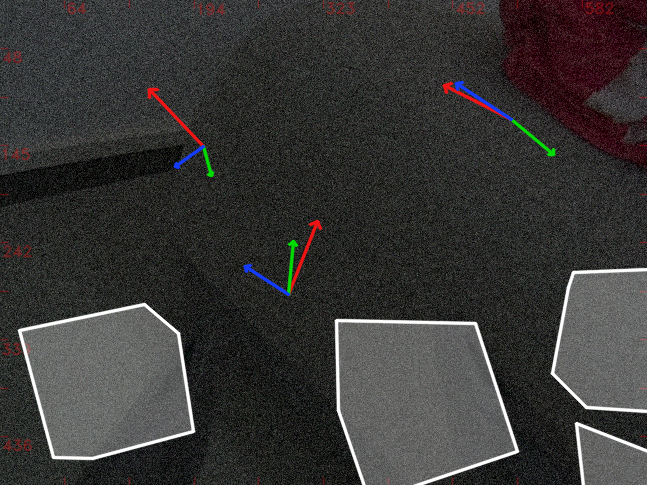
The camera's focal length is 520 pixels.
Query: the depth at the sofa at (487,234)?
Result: 31.6 cm
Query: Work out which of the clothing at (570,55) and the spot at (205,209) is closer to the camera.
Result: The clothing at (570,55)
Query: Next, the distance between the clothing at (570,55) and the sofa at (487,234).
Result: 13.3 cm
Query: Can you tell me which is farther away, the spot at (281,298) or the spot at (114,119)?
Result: The spot at (114,119)
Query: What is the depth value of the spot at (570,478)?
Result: 6.3 cm
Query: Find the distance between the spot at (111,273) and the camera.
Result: 56.4 cm
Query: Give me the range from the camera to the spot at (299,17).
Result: 40.3 cm
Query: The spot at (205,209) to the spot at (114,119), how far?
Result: 26.2 cm
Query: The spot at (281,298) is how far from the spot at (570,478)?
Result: 35.2 cm
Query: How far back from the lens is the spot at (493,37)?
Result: 43.3 cm
